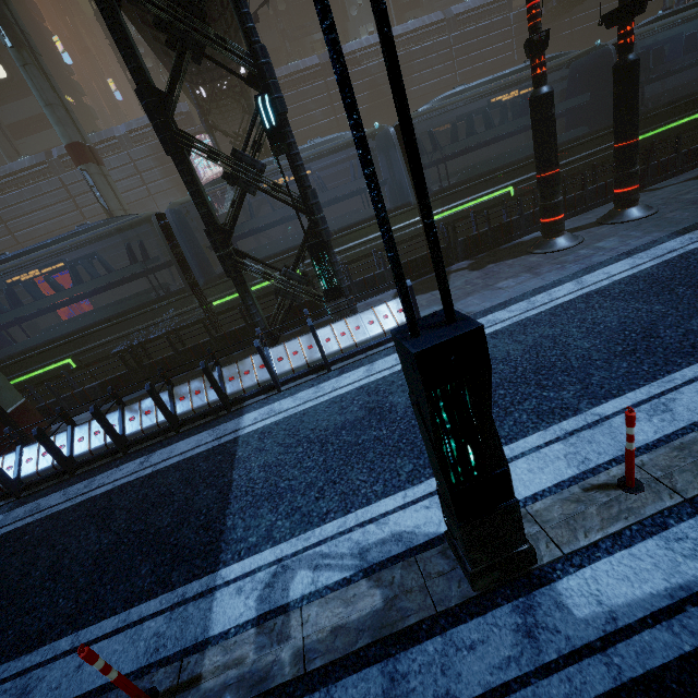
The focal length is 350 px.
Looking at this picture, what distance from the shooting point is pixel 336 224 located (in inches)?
478

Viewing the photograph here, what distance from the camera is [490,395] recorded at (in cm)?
243

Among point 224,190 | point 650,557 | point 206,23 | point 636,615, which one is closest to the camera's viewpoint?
point 636,615

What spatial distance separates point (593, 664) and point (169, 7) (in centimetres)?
1163

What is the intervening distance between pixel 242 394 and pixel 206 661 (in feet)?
16.8

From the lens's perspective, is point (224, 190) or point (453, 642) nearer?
point (453, 642)

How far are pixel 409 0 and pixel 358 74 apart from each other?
2075 centimetres

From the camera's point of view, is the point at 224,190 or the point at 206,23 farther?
the point at 224,190

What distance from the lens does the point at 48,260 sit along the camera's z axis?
31.4 metres

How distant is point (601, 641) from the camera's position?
2.58 m

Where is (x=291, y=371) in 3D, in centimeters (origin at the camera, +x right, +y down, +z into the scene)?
(-131, 51, 801)

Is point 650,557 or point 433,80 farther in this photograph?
point 433,80

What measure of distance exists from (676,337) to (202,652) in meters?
7.24

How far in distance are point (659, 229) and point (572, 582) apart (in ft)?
31.6

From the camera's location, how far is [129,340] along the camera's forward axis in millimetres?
11969

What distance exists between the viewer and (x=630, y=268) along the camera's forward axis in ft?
24.5

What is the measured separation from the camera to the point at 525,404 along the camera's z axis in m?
4.98

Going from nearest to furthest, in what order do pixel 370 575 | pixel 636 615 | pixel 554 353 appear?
pixel 636 615, pixel 370 575, pixel 554 353

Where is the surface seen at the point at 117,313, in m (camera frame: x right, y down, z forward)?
(-8.12, -1.24, 12.23)

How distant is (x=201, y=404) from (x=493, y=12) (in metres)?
42.9

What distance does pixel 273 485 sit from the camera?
523 cm

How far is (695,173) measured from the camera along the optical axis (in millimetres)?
11789

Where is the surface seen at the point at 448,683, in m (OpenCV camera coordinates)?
(0.76, 2.55, 2.66)
